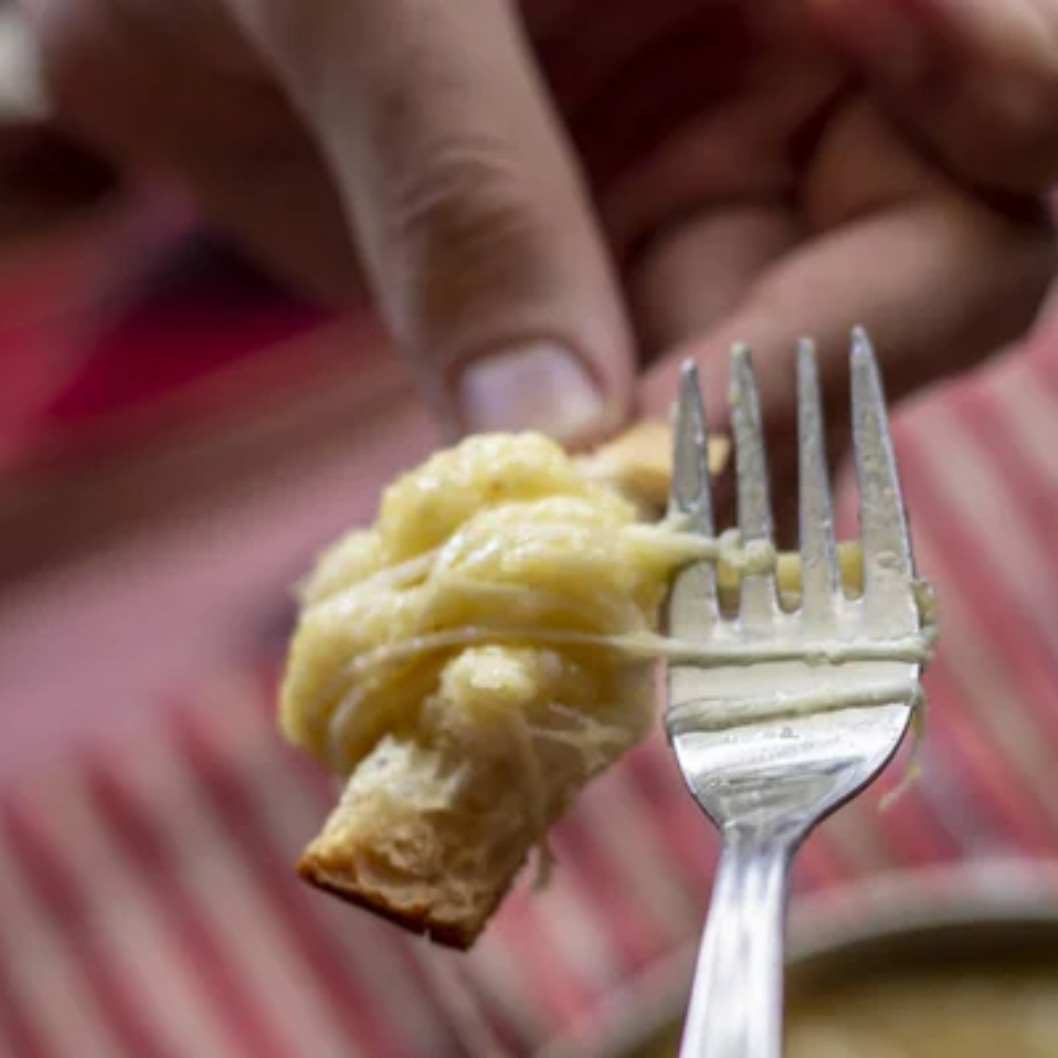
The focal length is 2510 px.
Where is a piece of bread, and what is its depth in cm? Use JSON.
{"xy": [485, 768], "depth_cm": 26.2}
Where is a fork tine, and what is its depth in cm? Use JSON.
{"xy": [815, 501], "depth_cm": 26.6}
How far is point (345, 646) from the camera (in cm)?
27.0
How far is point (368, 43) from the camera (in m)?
0.323
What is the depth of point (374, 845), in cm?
25.5
